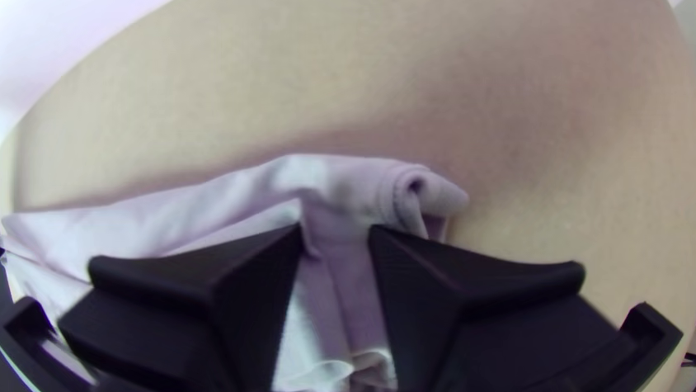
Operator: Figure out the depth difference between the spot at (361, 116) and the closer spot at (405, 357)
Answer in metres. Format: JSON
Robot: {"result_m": 0.050}
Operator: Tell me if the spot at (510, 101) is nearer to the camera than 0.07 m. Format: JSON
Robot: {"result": false}
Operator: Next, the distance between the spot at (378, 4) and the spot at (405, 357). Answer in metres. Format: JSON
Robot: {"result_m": 0.149}
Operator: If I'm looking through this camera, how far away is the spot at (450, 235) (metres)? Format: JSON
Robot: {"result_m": 0.117}
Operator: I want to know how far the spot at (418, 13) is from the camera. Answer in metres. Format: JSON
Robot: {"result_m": 0.115}
